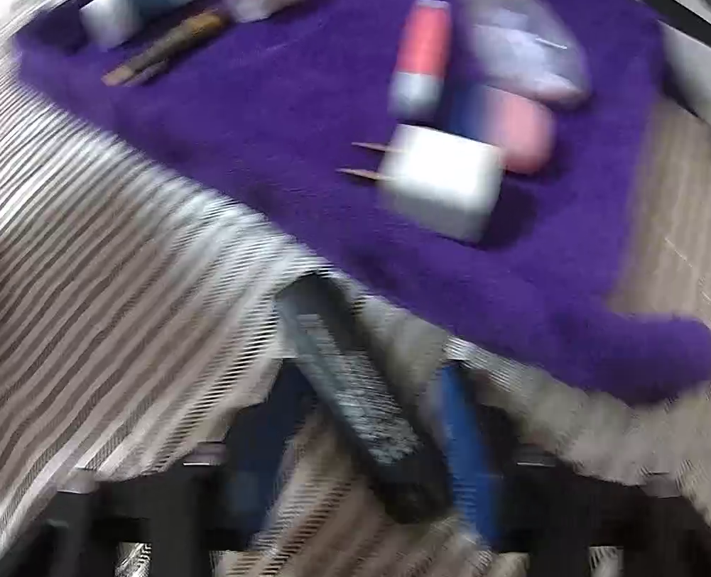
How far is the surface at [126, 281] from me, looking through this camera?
Approximately 14.4 cm.

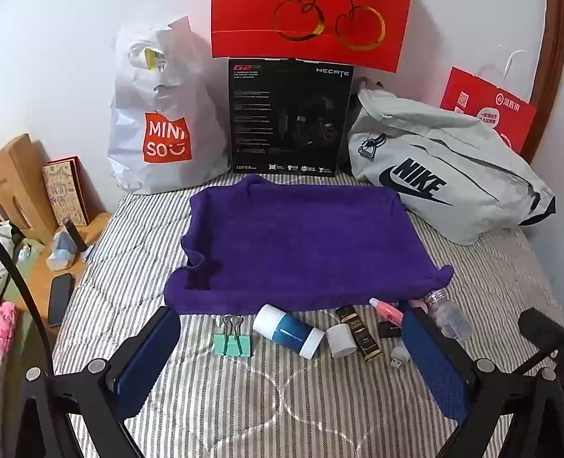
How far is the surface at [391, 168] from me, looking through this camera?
Approximately 43.4 cm.

